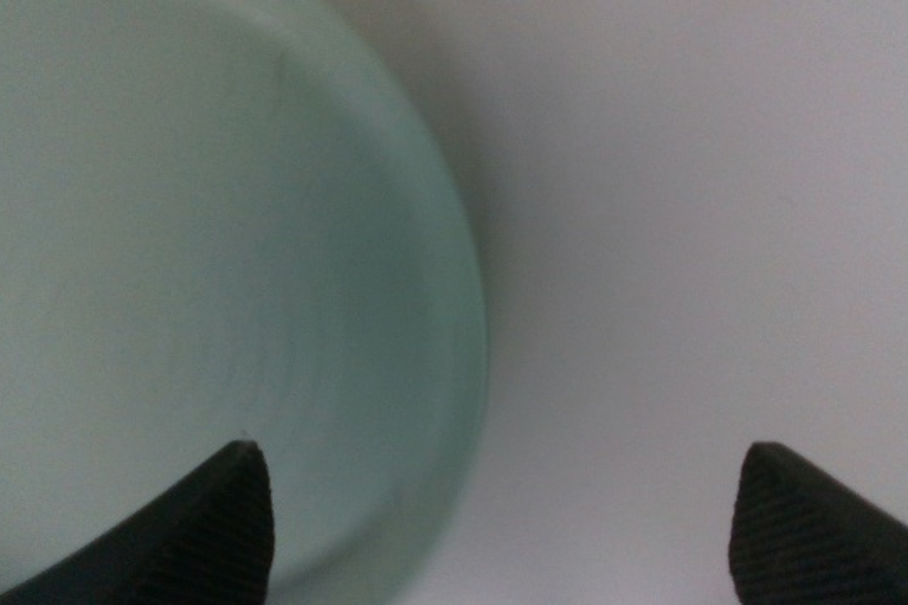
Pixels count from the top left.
Which gripper-frame move puts the fingers right at the pale mint green bowl @ column 175, row 288?
77 millimetres to the left / 10 millimetres up / 78 millimetres forward
